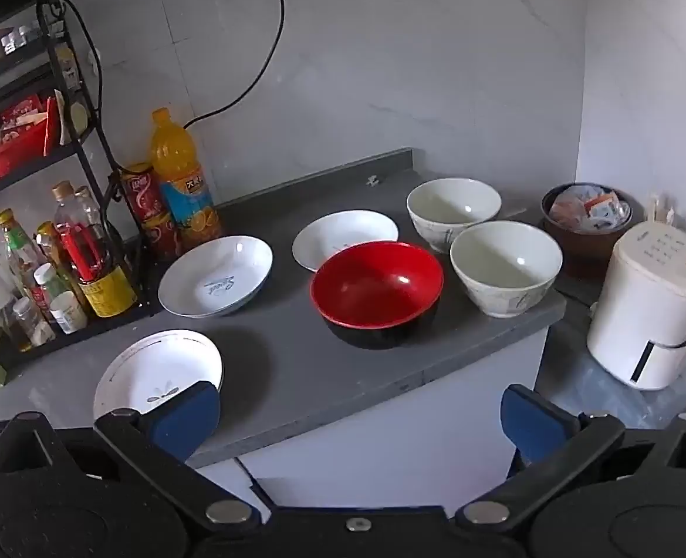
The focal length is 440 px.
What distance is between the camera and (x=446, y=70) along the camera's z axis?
0.860 meters

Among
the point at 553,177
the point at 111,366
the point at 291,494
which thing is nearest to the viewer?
the point at 111,366

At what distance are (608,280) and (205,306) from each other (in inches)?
28.02

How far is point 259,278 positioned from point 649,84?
98.3 centimetres

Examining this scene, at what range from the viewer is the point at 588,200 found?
0.936 m

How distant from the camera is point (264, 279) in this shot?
2.218 ft

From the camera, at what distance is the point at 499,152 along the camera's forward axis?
1.030m

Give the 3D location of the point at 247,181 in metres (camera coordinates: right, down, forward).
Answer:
(-0.195, -0.198, 0.865)

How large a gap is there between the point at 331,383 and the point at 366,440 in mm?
121

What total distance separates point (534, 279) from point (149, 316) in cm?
62.4

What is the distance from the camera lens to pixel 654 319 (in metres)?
0.596

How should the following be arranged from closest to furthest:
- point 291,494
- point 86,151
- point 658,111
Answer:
point 291,494 → point 86,151 → point 658,111

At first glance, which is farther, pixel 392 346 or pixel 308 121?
pixel 308 121

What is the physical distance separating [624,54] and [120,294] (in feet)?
3.995

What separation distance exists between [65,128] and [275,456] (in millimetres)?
556

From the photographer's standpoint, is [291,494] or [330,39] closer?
[291,494]

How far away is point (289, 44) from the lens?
0.732 metres

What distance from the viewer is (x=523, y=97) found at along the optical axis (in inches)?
37.72

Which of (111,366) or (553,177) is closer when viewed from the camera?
(111,366)

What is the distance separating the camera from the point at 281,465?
569 mm

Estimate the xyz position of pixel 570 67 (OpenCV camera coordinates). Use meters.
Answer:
(0.594, -0.560, 0.945)

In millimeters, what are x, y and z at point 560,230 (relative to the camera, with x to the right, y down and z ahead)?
(501, -114, 922)

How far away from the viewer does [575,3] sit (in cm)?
83.6
